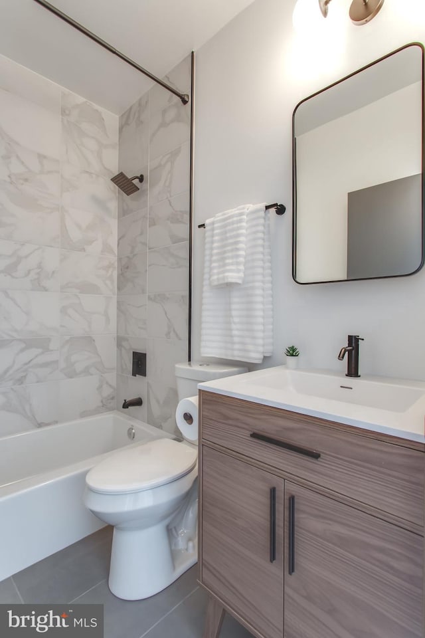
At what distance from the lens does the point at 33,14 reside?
1571mm

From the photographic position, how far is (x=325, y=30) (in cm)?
123

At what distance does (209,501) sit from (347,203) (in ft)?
3.76

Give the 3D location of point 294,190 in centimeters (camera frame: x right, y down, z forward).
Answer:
(35, -54, 131)

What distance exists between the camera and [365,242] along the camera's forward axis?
44.3 inches

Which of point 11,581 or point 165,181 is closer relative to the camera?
point 11,581

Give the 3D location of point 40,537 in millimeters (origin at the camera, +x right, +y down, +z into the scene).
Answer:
(-774, 987, 1401)

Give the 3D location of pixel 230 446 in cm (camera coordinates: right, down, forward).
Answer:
(5, 37, 91)

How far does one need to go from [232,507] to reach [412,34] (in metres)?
1.62

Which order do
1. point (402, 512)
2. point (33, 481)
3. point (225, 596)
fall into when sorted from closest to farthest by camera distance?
point (402, 512) < point (225, 596) < point (33, 481)

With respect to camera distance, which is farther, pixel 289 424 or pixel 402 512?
pixel 289 424

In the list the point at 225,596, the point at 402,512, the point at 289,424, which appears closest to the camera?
the point at 402,512

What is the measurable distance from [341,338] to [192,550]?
1.17 metres

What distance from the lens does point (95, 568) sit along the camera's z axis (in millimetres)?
1352

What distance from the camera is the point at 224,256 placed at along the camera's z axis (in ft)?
4.77

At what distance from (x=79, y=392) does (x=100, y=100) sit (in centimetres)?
208

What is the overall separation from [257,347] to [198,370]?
0.98ft

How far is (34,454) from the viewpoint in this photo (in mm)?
1916

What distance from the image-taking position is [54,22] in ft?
5.31

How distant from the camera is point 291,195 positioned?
134 cm

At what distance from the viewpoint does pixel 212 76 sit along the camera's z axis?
1708mm

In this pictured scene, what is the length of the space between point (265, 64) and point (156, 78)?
0.68 metres

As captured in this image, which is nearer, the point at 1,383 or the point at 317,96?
the point at 317,96
